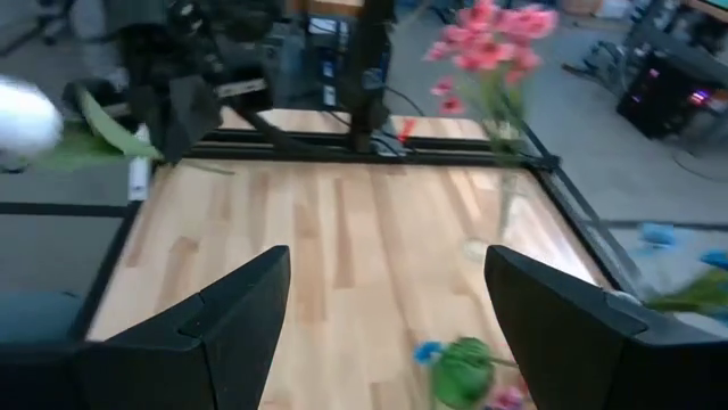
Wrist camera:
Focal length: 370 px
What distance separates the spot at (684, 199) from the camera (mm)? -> 2223 mm or so.
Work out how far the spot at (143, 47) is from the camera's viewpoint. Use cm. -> Estimated at 31.6 cm.
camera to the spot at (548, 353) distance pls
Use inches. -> It's roughly 3.1 in from the lens.
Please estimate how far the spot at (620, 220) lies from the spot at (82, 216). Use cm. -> Around 263.0 cm.
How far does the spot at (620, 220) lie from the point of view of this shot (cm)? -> Its depth is about 201.1 cm.
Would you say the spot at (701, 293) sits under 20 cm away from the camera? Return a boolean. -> false
